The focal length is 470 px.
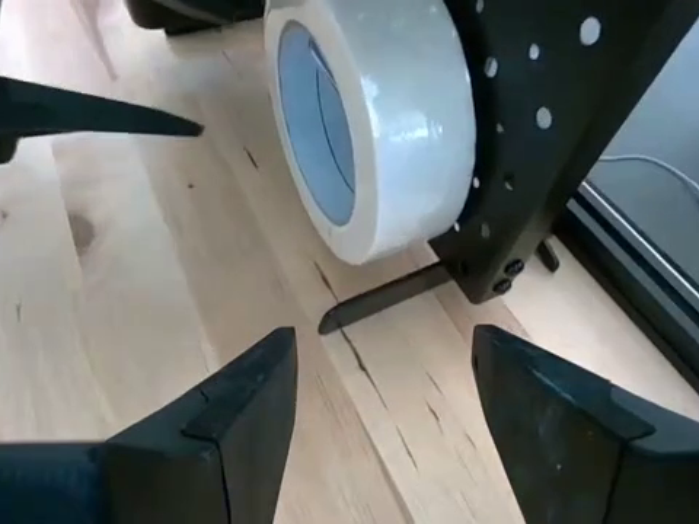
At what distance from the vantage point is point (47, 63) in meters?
0.307

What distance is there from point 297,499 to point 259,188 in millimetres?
159

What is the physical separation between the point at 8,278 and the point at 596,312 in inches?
11.19

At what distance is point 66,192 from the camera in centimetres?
24.7

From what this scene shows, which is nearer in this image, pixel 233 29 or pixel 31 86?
pixel 31 86

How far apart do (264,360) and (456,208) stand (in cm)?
10.7

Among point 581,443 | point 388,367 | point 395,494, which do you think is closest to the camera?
point 581,443

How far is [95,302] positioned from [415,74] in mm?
171

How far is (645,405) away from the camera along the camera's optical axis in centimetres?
6.9

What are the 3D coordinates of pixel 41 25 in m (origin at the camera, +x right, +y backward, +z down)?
(-0.222, -0.330, -0.170)

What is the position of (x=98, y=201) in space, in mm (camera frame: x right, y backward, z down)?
(-133, -245, -32)

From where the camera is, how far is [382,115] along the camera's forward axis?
14.1 centimetres

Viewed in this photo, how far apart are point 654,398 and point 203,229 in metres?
0.228

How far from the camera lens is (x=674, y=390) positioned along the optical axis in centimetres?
21.5

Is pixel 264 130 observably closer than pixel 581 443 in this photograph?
No

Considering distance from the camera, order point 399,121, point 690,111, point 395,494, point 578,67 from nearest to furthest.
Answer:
point 578,67 < point 399,121 < point 395,494 < point 690,111

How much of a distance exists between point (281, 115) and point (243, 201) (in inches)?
2.15

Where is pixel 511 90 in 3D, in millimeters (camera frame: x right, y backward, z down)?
(47, -138, -50)

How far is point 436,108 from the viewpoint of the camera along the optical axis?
14.7 cm

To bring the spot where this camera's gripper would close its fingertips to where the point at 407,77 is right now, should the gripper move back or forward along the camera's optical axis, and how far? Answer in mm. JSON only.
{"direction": "forward", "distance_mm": 34}

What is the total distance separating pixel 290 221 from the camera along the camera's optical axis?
0.819 feet

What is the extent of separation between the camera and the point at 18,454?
1.32 inches

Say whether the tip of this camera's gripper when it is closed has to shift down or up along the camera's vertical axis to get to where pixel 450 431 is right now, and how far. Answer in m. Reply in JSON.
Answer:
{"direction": "down", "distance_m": 0.051}

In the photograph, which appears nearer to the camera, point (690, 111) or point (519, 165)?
point (519, 165)

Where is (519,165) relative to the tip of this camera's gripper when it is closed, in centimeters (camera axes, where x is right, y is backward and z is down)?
(4.4, -3.5, -4.9)

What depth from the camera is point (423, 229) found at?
17.0 cm

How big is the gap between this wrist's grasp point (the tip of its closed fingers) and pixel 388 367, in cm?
10.3
